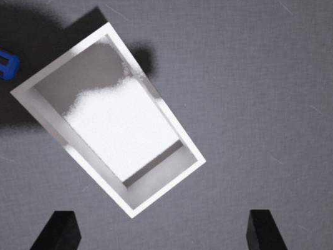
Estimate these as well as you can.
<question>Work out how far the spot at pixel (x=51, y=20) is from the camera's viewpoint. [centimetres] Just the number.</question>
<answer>23.6</answer>
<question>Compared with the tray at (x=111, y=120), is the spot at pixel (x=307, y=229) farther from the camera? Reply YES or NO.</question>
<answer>YES</answer>
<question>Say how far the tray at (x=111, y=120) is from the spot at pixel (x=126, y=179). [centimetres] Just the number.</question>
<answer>6.0</answer>
